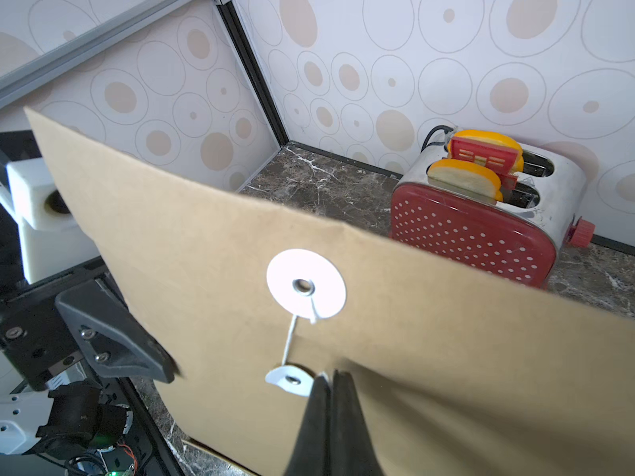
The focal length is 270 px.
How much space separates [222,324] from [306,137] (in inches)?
33.38

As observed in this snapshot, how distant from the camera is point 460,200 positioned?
1.194 feet

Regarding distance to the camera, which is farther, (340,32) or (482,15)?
(340,32)

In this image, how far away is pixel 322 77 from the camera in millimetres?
669

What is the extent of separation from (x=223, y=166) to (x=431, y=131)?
2.059ft

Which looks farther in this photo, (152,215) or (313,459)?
(152,215)

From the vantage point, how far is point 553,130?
0.43 metres

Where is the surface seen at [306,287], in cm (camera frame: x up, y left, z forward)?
(-1.4, 0.3, 8.2)

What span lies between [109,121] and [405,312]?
0.77 meters

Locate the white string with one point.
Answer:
(289, 338)

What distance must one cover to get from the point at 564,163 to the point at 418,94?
293 mm

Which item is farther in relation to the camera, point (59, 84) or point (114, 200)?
point (59, 84)

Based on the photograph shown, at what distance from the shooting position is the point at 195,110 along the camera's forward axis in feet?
2.40

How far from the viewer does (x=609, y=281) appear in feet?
1.38

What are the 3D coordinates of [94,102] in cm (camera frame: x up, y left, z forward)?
(26.4, 46.3, 58.4)

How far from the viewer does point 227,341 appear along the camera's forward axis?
119mm

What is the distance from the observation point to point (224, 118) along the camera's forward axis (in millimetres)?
798

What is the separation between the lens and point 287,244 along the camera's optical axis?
0.07 metres
